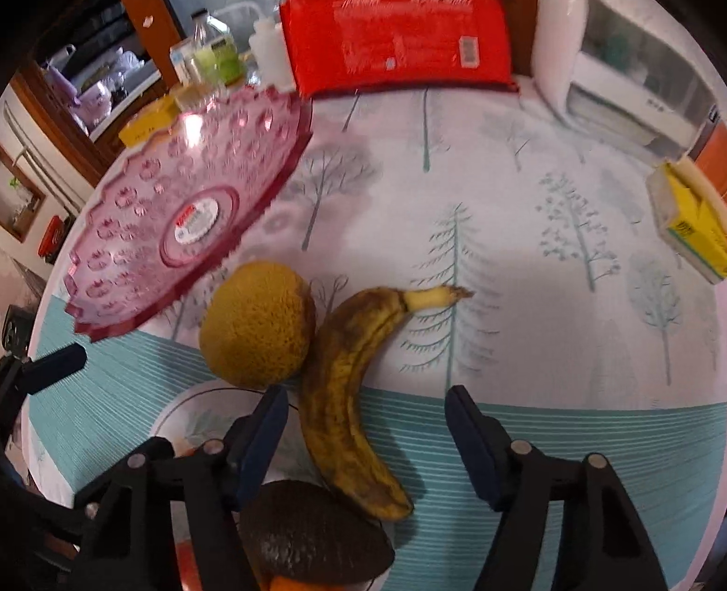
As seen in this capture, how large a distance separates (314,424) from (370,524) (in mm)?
61

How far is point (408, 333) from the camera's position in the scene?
17.5cm

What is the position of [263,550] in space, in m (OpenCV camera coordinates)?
(-0.050, 0.122, 0.090)

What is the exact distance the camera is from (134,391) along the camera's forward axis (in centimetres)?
18.1

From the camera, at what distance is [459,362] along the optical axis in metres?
0.16

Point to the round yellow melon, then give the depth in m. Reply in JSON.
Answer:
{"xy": [258, 325], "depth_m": 0.120}

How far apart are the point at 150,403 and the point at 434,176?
30.8 cm

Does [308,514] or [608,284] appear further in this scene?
[608,284]

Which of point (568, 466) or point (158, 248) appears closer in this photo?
point (568, 466)

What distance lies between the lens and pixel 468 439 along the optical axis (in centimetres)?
8.6

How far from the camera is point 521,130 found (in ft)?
0.81

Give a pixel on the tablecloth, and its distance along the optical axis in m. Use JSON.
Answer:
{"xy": [529, 189], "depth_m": 0.211}

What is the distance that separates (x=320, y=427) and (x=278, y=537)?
6.3cm

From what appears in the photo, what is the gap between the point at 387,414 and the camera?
0.16 metres

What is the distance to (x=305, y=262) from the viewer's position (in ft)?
0.67

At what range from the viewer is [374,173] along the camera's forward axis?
23.4 cm

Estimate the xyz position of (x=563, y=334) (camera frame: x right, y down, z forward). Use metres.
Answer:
(0.137, 0.025, 0.159)

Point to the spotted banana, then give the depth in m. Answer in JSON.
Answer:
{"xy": [347, 390], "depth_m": 0.138}

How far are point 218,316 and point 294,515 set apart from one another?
10.0 centimetres

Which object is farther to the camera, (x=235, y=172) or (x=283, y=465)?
(x=235, y=172)
